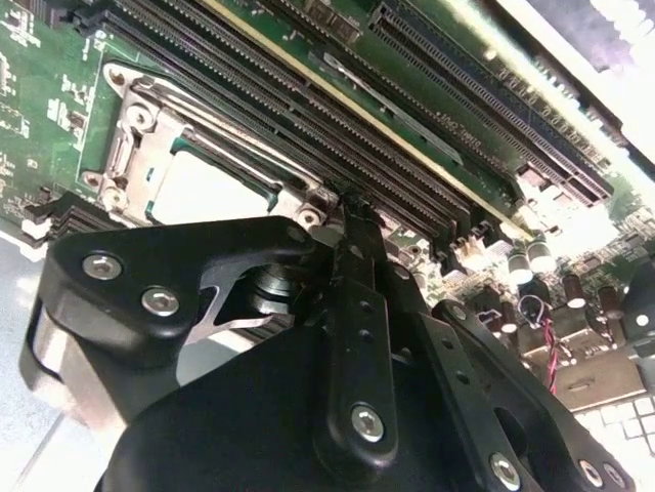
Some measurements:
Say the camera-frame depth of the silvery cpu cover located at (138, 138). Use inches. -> about 5.8 inches
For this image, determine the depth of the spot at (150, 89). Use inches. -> about 5.3 inches
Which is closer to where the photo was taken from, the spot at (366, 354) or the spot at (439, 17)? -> the spot at (366, 354)
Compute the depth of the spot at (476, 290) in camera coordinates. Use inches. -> about 6.9 inches
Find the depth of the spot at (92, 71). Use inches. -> about 5.4 inches
